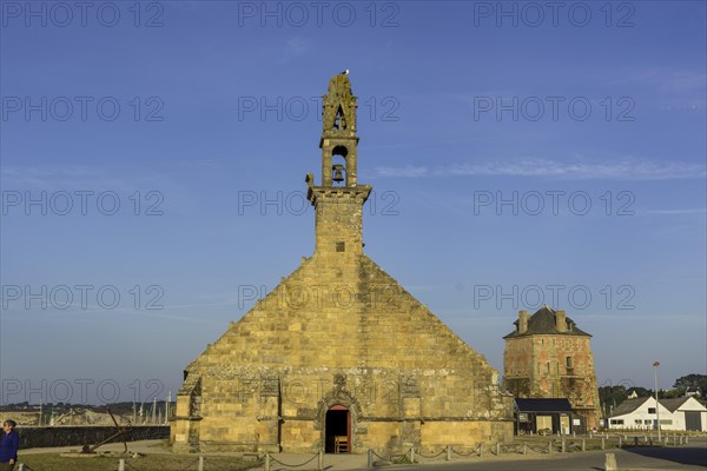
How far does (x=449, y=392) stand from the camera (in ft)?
104

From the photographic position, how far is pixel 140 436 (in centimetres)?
4569

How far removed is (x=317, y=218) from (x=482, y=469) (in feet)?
47.8

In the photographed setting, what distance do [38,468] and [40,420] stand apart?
29.3 m

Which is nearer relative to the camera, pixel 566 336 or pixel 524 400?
pixel 524 400

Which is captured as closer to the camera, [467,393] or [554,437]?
[467,393]

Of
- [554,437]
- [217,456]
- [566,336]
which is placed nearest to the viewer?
[217,456]

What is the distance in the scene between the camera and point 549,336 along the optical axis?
3110 inches

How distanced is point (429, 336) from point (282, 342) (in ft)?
21.9

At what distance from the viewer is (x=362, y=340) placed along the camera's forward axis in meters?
32.0

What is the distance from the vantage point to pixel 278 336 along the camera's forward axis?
3162 centimetres

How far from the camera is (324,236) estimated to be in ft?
110

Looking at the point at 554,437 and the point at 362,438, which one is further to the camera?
the point at 554,437

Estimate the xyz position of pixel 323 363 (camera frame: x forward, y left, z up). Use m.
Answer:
(31.55, 1.34, -5.72)

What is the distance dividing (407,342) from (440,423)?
3.84 metres

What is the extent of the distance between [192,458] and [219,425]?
10.5 feet

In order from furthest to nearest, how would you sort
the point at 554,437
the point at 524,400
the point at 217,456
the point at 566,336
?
1. the point at 566,336
2. the point at 524,400
3. the point at 554,437
4. the point at 217,456

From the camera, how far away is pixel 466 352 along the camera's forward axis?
105 feet

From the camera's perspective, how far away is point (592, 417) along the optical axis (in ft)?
252

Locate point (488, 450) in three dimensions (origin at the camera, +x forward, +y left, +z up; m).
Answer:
(31.02, -5.93, -9.46)

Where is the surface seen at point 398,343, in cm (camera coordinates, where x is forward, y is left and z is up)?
(3203, -206, -490)

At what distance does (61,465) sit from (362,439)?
1246 centimetres

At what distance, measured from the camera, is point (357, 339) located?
3198 centimetres
